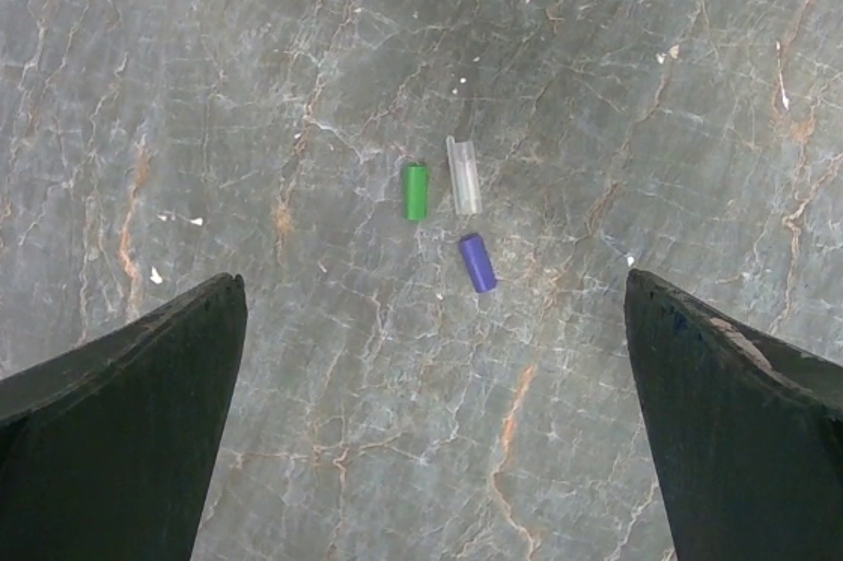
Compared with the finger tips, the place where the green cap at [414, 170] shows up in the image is higher.
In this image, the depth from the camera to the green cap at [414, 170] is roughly 14.1 inches.
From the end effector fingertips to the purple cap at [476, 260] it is 8.2 inches.
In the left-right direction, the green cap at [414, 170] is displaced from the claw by 0.4 inches to the left.
